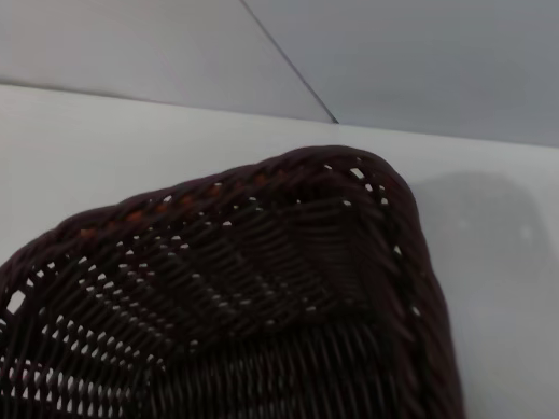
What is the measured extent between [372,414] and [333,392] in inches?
0.99

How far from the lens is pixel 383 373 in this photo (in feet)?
1.18

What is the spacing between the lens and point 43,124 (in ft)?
1.90

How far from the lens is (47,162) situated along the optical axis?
55.3 cm

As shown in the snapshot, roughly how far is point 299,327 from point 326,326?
0.02 meters

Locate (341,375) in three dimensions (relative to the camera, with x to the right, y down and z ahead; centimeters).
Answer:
(3.5, 9.4, 36.6)

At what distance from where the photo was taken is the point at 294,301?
1.271 feet

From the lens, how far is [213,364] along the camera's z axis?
0.40 meters

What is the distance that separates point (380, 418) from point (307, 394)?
0.143 ft

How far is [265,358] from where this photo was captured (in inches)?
15.35

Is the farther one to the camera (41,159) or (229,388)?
(41,159)

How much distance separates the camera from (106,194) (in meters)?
0.51

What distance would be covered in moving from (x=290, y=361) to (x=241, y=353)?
0.03 metres

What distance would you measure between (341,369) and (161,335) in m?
0.12

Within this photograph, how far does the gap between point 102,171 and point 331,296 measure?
0.23 meters

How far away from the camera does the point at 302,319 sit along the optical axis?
0.39m

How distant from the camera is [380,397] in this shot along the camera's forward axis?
0.35 metres

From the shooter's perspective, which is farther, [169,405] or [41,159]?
[41,159]

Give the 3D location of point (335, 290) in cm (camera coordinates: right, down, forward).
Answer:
(3.3, 4.7, 37.8)

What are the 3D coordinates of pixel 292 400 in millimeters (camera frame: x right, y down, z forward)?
(7, 109, 372)
